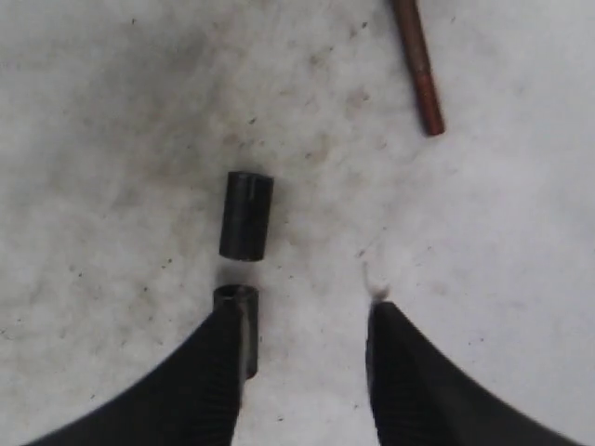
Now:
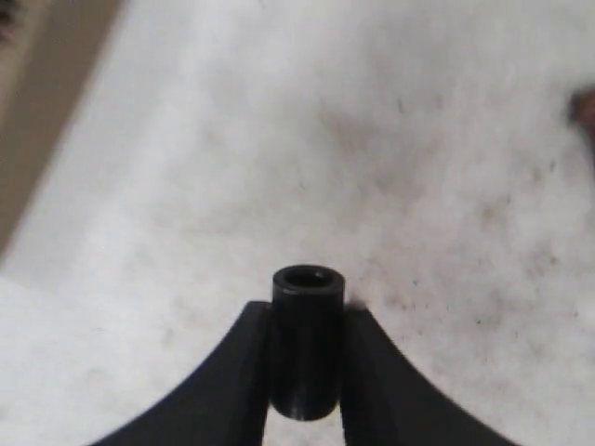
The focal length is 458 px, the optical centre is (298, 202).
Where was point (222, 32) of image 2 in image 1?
out of view
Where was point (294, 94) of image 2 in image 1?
out of view
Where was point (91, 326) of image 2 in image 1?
out of view
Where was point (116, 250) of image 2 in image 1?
out of view
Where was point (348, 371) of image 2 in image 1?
on the gripper
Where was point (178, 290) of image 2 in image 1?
out of view
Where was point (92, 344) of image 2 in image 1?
out of view
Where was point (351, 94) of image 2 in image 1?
out of view
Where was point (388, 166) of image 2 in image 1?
out of view
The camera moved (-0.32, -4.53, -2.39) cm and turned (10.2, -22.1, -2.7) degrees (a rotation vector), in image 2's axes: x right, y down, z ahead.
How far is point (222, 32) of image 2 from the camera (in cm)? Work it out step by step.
In image 1: out of view, so can't triangulate
Depth by eye ≈ 20.7 cm
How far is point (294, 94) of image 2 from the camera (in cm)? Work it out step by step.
In image 1: out of view, so can't triangulate
Depth by eye ≈ 20.4 cm
